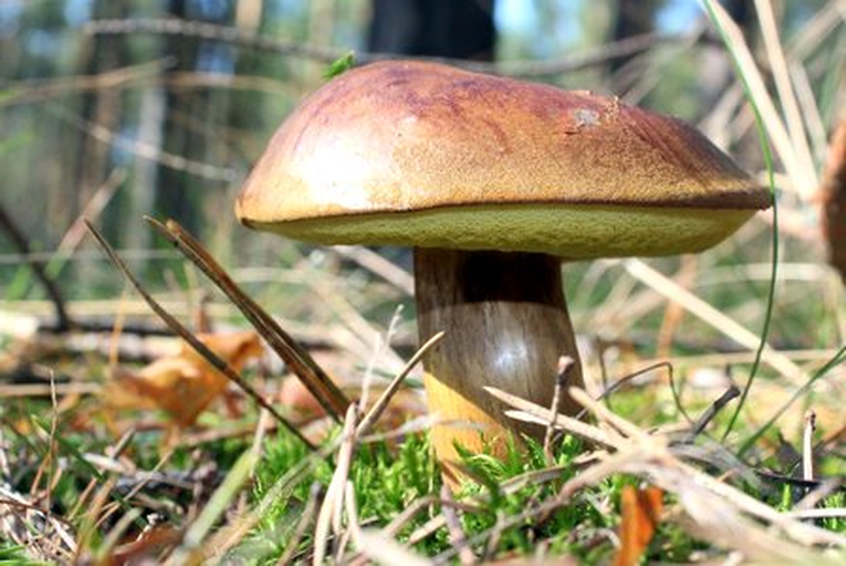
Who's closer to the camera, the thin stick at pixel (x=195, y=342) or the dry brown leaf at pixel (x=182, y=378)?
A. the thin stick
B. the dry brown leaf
A
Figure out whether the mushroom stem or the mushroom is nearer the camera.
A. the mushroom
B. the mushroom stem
A
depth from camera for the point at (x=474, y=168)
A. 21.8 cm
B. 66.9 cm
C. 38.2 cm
A
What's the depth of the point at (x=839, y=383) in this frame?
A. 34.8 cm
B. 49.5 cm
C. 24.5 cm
A
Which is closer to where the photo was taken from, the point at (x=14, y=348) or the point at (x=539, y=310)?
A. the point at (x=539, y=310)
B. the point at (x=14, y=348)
A
